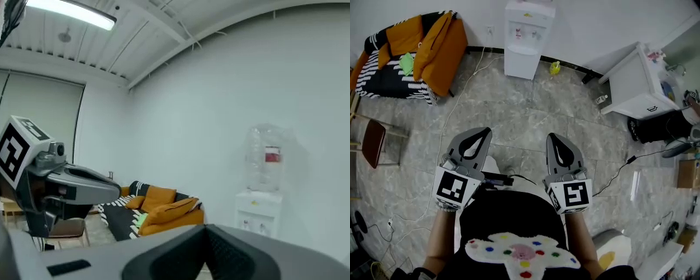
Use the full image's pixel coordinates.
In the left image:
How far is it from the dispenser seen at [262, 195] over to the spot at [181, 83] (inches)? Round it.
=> They're about 69 in apart.
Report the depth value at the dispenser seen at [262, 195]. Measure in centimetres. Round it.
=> 64 cm, roughly.
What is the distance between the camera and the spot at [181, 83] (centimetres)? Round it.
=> Somewhere near 188 cm.
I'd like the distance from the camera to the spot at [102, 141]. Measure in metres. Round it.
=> 2.63 m from the camera.
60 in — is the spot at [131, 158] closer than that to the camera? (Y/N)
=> N.
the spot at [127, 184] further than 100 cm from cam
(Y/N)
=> Y.
